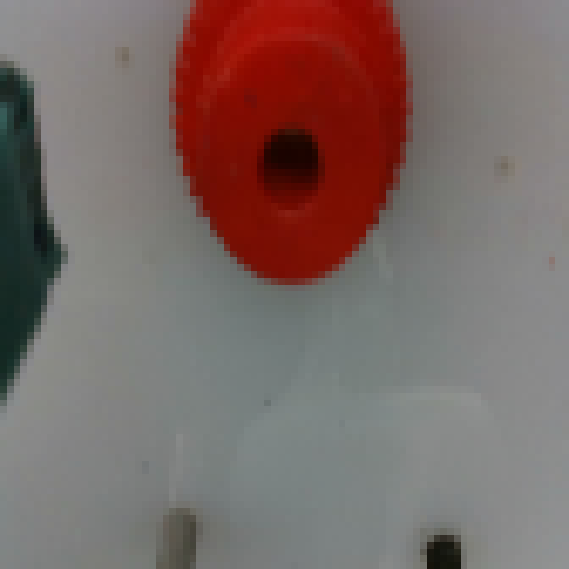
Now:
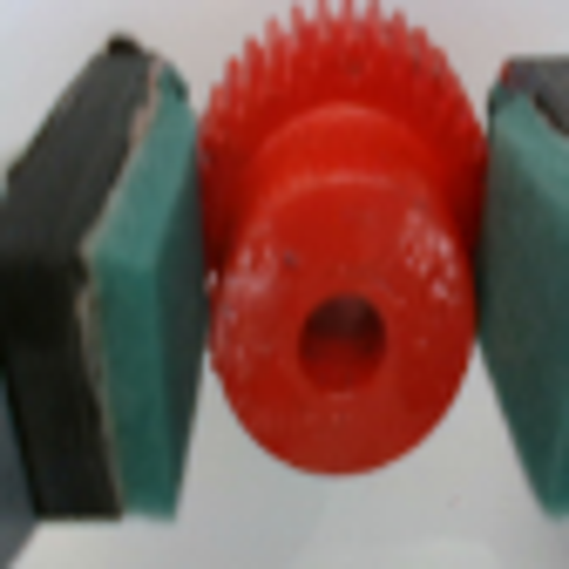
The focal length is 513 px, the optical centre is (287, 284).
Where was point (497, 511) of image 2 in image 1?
out of view
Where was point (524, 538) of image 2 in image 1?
out of view
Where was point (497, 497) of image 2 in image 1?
out of view
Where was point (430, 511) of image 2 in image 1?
out of view
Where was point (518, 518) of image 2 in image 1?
out of view
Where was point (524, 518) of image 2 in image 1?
out of view
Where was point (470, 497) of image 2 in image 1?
out of view
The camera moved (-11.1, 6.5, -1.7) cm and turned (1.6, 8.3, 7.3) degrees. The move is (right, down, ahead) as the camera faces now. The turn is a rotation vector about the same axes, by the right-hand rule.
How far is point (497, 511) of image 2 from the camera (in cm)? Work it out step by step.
In image 1: out of view, so can't triangulate
Estimated depth ~ 35.4 cm
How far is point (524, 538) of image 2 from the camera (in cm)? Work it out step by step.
In image 1: out of view, so can't triangulate
Estimated depth ~ 36.2 cm
